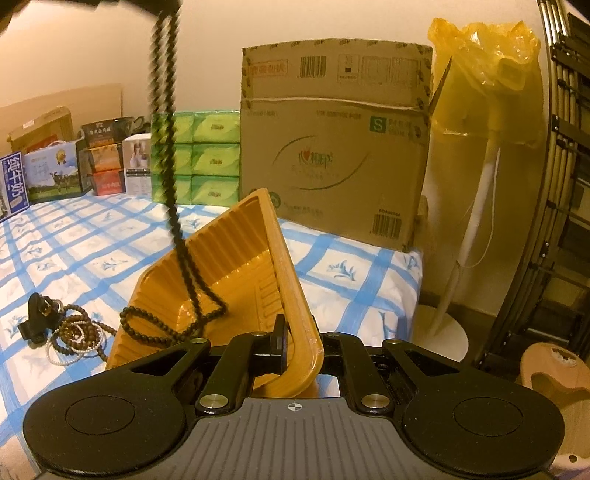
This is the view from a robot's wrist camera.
please estimate depth for the spot at (403, 48)
(A) 348 mm
(B) 535 mm
(C) 226 mm
(D) 824 mm
A
If I'm looking through this camera, how far away is the spot at (500, 298)?
(A) 461 mm
(B) 913 mm
(C) 1808 mm
B
Out of the spot at (461, 252) and the spot at (355, 88), which is closer in?
(A) the spot at (355, 88)
(B) the spot at (461, 252)
A
